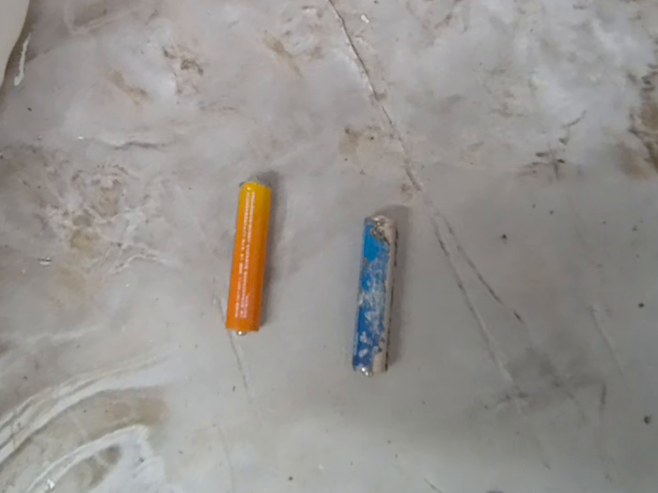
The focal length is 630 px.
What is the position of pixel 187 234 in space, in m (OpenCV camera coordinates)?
(-0.046, -0.005, 0.205)

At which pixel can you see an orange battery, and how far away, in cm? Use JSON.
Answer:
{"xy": [250, 259], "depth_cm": 19.4}

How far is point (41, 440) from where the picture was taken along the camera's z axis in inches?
7.93

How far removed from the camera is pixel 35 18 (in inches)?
8.50

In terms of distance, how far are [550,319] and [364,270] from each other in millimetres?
57

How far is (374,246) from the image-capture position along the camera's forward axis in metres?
0.190

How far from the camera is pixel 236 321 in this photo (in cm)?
19.3

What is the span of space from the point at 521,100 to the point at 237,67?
0.308 feet

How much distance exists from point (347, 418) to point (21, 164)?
13.3 cm

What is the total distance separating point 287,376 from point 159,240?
5.7cm

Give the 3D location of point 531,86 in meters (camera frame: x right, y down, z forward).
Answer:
(0.065, -0.049, 0.201)

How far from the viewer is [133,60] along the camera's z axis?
0.212m

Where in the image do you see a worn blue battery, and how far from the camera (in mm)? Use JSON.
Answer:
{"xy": [373, 293], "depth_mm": 189}

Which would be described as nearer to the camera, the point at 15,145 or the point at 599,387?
the point at 599,387

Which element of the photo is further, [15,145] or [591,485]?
[15,145]

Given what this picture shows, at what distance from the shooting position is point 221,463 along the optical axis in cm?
19.7

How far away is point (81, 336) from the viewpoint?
204 mm

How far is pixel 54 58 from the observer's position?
0.214m
